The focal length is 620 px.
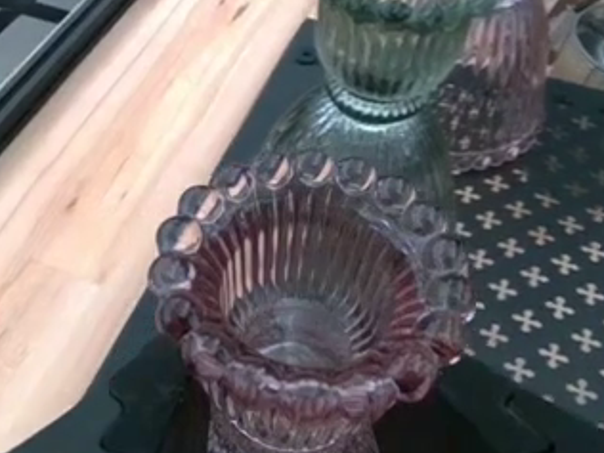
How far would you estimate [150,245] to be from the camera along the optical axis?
34.8cm

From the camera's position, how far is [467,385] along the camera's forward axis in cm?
7.8

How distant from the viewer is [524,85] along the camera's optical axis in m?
0.200

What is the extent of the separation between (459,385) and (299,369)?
20 mm

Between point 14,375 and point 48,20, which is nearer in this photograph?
point 14,375

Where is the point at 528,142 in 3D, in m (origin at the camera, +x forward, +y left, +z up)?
(0.218, -0.075, 0.028)

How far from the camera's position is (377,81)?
129mm

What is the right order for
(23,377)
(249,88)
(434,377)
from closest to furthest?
(434,377)
(23,377)
(249,88)

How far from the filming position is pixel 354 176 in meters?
0.089

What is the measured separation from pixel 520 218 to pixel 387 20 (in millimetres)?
107

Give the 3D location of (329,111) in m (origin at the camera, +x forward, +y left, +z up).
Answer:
(0.145, -0.006, 0.027)

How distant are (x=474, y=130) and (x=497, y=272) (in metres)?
0.044

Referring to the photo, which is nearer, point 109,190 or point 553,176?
point 553,176

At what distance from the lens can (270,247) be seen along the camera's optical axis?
0.093 m

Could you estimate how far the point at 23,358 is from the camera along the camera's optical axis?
300 millimetres

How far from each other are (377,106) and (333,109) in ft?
0.044

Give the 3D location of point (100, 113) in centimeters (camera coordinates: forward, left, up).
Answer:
(40.8, 13.7, 7.6)

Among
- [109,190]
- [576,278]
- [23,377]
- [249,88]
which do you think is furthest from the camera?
[249,88]

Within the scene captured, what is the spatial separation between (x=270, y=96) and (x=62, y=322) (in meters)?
0.173

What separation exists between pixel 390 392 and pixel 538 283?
0.405 feet

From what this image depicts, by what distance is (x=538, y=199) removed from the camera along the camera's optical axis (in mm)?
208

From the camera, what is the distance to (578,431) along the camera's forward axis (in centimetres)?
6.8

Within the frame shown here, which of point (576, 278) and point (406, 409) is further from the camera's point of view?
point (576, 278)
